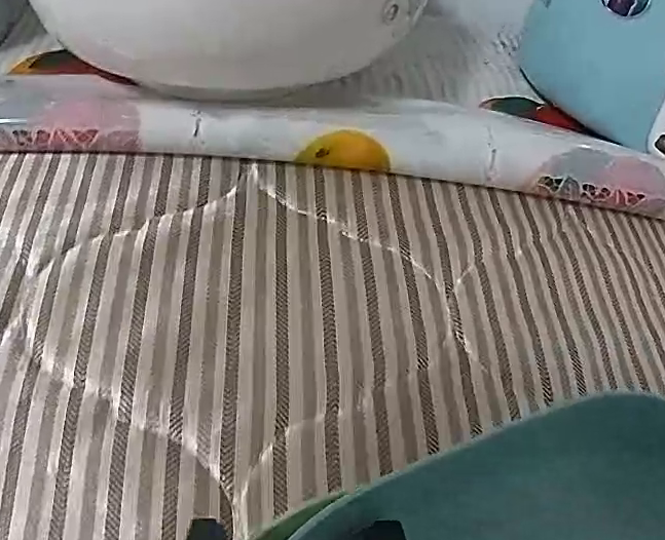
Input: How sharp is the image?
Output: The image is somewhat soft and grainy, though the main shapes are still clear.
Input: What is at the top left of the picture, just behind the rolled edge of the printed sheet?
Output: The rounded base of a white container
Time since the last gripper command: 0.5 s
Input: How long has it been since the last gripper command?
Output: 0.5 s
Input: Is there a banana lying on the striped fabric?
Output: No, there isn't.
Input: Is the surface at (564, 483) located more distant from the camera compared to the surface at (564, 230)? Format: JSON
Output: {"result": false}
Input: Can you tell me whether the fruit-print mat seen at (205, 139) or the surface at (121, 448) is closer to the camera? Format: JSON
Output: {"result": "surface at (121, 448)"}
